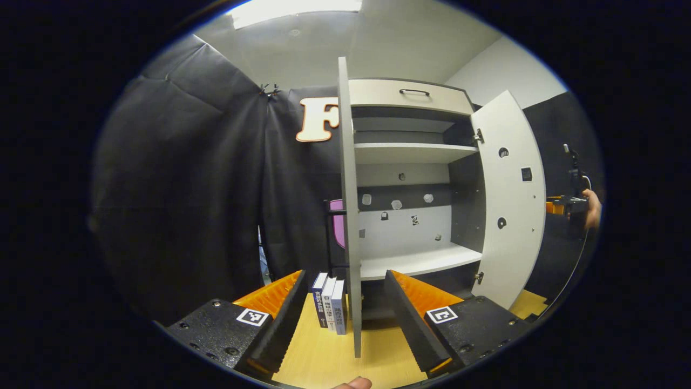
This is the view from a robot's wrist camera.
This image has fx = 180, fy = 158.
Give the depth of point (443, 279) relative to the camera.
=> 0.620 meters
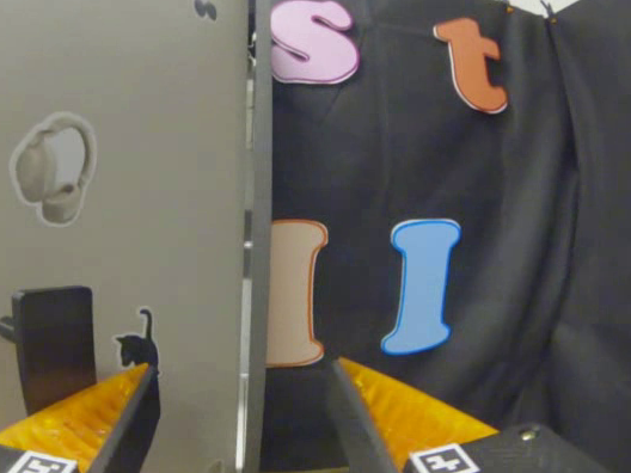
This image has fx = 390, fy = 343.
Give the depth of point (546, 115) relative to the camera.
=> 0.797 meters
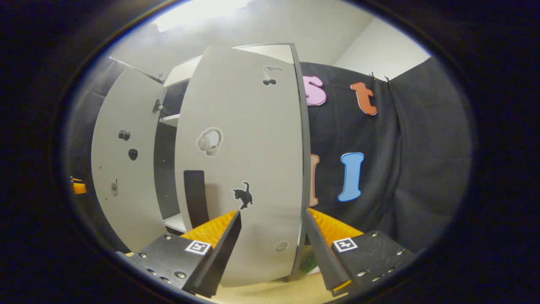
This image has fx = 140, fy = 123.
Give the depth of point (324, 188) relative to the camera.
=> 0.662 meters
